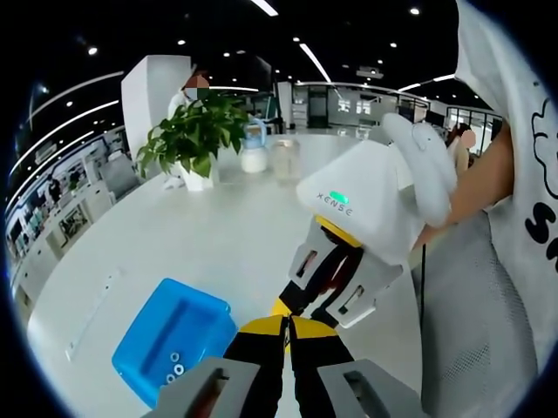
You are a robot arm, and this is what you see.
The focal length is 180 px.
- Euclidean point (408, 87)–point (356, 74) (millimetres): 1563
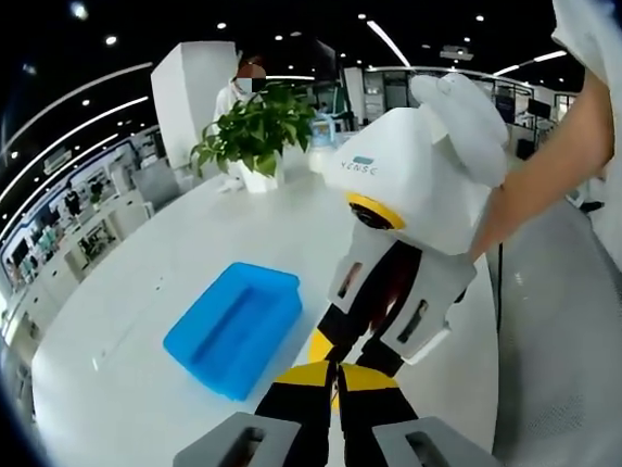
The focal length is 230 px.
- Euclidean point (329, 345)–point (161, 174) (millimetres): 2281
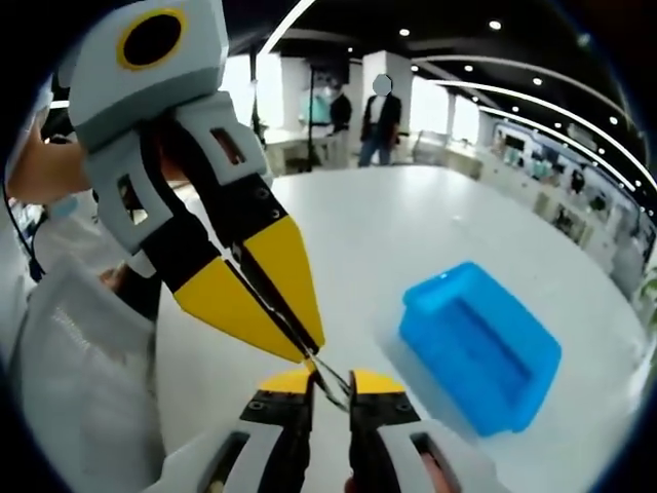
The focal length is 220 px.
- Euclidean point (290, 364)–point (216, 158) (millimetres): 184
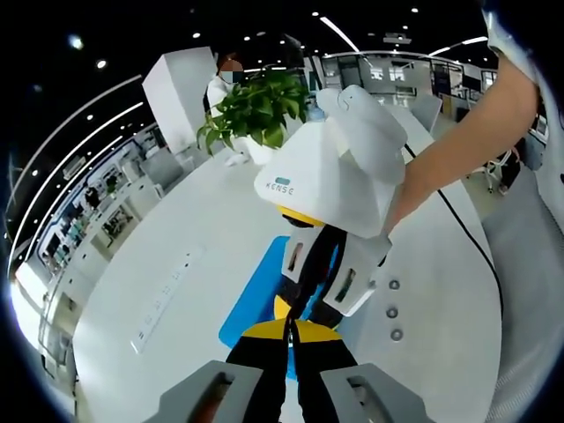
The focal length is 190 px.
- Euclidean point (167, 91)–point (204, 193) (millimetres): 2289
